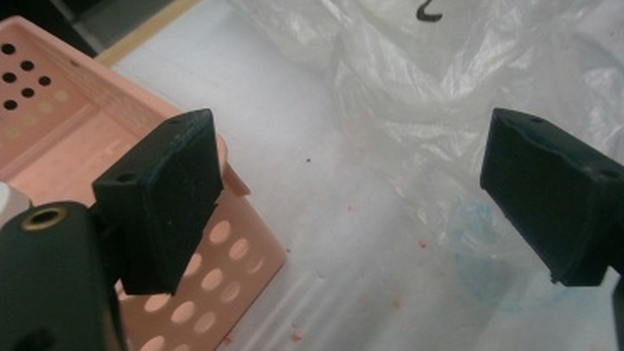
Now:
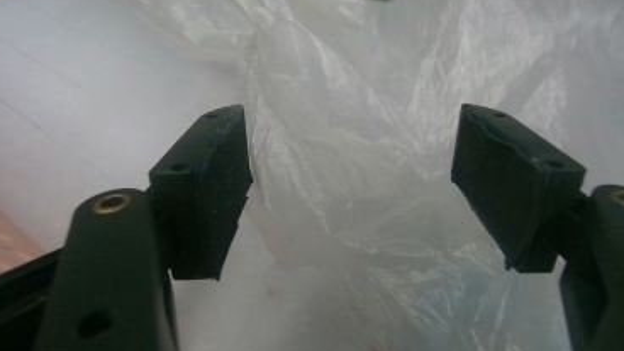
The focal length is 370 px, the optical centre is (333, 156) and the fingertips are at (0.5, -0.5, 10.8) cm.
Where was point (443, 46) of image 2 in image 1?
[471, 43]
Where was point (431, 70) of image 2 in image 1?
[462, 60]
